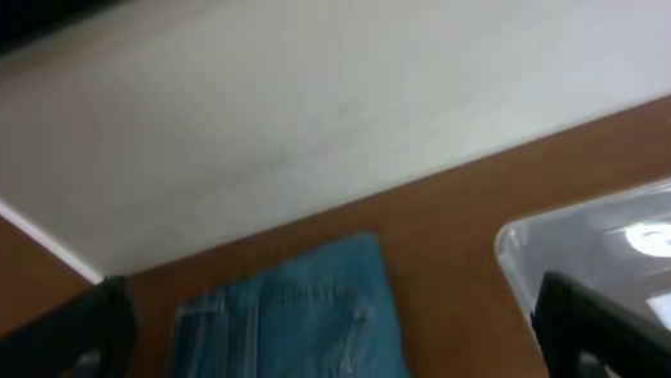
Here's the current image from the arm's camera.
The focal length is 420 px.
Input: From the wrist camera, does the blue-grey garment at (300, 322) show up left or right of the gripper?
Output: left
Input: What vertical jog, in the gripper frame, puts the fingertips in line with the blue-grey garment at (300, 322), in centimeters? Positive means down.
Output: 34.1
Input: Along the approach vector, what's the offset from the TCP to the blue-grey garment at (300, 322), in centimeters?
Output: 28.9
